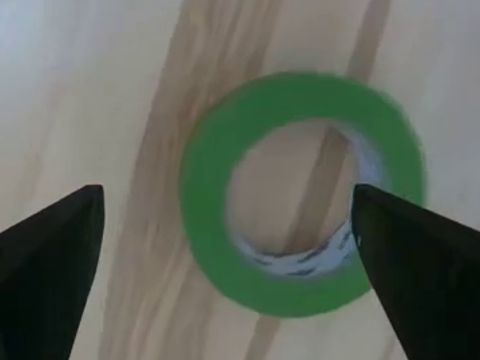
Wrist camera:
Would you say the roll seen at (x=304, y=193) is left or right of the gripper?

right

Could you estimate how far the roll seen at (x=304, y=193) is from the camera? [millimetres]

approx. 230 millimeters

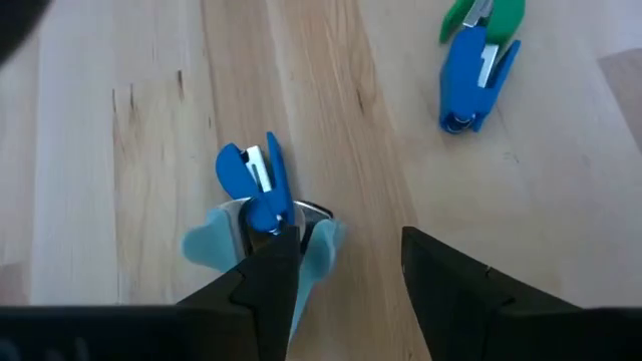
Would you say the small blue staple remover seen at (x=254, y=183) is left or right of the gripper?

left

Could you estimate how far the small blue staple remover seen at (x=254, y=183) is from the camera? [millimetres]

approx. 124 millimeters

